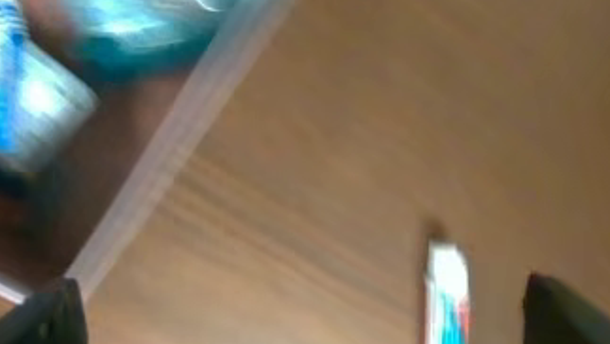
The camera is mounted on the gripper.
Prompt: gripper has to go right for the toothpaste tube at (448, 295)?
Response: yes

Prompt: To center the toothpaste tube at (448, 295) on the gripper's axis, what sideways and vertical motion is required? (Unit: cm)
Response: right by 9.1 centimeters and down by 18.7 centimeters

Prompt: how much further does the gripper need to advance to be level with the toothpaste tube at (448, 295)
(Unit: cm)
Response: roughly 20.2 centimeters

